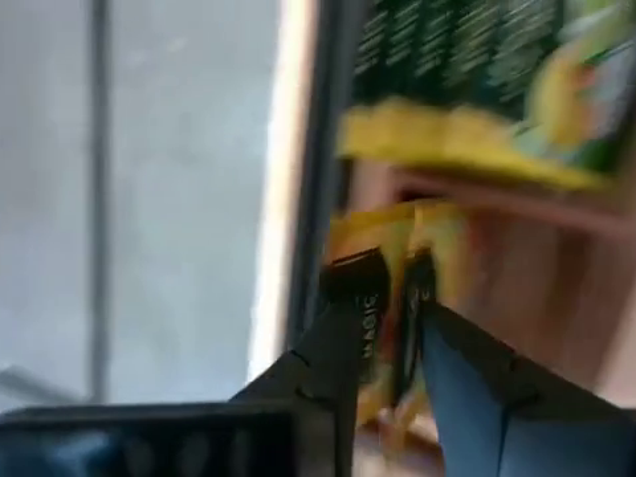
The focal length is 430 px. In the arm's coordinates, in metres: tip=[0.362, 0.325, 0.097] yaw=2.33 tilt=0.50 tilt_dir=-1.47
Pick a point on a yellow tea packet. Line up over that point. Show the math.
Yellow tea packet: at (390, 259)
Spot straight below the gripper: (394, 317)
Error right in the image ≈ 0.000 m
Error up in the image ≈ 0.015 m
Image right, in the arm's axes = (cos(yaw), sin(yaw)) = (cos(2.33), sin(2.33)) = (-0.688, 0.725)
Image up, in the arm's axes = (-sin(yaw), cos(yaw)) = (-0.725, -0.688)
Move = error right · image right + error up · image up = 0.000 · (-0.688, 0.725) + 0.015 · (-0.725, -0.688) = (-0.011, -0.010) m
Target = tip + move = (0.362, 0.325) + (-0.011, -0.010) = (0.351, 0.315) m
Length of the move = √((-0.011)² + (-0.010)²) = 0.015 m
Lined up before moving (within 0.02 m)? 0.015 < 0.02, so yes
